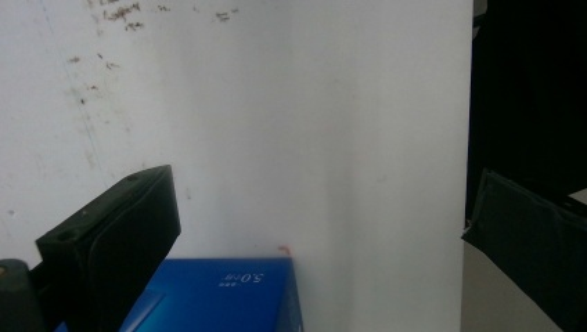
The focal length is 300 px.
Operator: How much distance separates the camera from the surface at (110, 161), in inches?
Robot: 10.1 in
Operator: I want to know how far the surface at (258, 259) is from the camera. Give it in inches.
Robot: 10.3 in
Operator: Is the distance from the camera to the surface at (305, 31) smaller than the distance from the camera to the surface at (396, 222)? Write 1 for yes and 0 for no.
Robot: 1
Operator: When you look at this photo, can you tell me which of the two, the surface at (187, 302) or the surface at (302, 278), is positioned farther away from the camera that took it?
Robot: the surface at (302, 278)
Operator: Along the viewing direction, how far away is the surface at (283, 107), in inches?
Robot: 8.8 in
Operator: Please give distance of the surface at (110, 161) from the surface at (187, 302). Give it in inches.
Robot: 5.4 in
